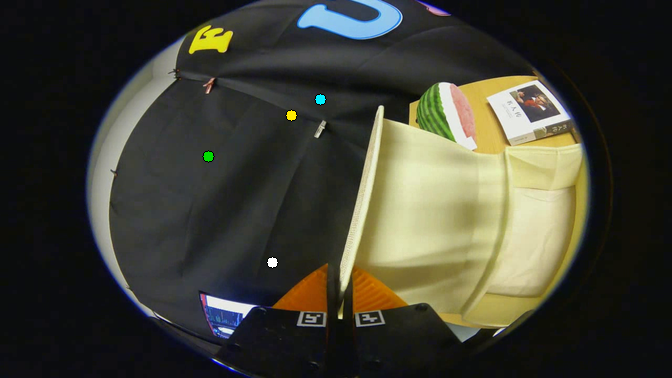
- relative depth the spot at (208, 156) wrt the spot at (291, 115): -0.18 meters
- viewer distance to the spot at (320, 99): 0.73 meters
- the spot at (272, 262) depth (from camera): 0.77 meters
